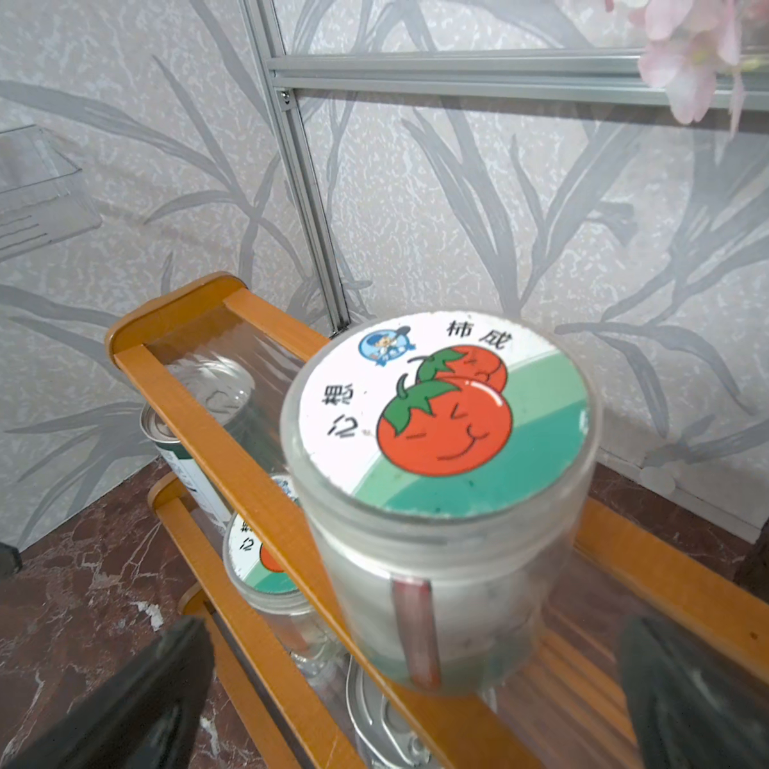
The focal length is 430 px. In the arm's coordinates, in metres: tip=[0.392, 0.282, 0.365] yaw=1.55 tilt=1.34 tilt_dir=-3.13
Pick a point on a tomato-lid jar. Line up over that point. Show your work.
Tomato-lid jar: pixel (445, 507)
Where the gripper would land: (440, 722)
Error right in the picture ~ 0.010 m
Error up in the picture ~ 0.013 m
Picture right, in the arm's axes = (cos(yaw), sin(yaw)) = (cos(1.55), sin(1.55)) = (0.021, 1.000)
Picture up, in the arm's axes = (-sin(yaw), cos(yaw)) = (-1.000, 0.021)
Move = error right * picture right + error up * picture up = 0.010 * (0.021, 1.000) + 0.013 * (-1.000, 0.021) = (-0.013, 0.010) m
New position = tip + move = (0.392, 0.282) + (-0.013, 0.010) = (0.379, 0.292) m
Length of the move = sqrt((-0.013)**2 + 0.010**2) = 0.016 m
Lined up before the move (within 0.02 m)? 0.016 < 0.02, so yes
